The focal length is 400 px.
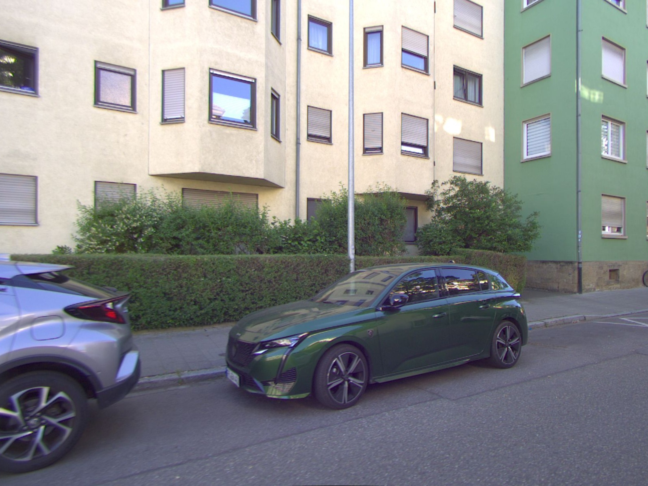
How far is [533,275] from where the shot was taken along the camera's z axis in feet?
50.3

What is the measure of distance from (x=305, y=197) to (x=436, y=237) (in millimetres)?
4189

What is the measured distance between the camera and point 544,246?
14999mm

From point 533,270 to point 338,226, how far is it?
9.42 metres

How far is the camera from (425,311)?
470 cm

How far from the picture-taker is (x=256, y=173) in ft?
34.1

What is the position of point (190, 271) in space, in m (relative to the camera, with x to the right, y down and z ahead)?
(-2.47, 0.51, 7.51)

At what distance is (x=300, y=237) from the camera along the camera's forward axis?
10004mm

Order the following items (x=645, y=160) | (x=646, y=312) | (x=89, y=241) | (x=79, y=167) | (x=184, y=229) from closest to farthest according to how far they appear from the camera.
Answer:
1. (x=89, y=241)
2. (x=184, y=229)
3. (x=79, y=167)
4. (x=646, y=312)
5. (x=645, y=160)

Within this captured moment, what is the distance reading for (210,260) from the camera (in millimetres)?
7628

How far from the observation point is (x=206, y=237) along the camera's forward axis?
914 centimetres

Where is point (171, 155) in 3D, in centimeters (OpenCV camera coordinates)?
(-369, -203, 985)

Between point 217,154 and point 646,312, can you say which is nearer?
point 217,154

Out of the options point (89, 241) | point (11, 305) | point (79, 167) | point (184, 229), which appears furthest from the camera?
point (79, 167)

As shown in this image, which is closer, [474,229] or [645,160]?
[474,229]

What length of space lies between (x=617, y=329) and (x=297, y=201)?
27.9 ft

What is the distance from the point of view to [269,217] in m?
11.6

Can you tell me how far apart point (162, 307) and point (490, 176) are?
45.6ft

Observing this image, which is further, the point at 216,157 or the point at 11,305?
the point at 216,157

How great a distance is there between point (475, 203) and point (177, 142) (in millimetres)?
8418

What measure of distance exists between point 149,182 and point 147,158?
0.54 m

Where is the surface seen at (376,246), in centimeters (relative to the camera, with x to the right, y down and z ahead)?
(148, 8, 1110)

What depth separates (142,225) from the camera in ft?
28.4
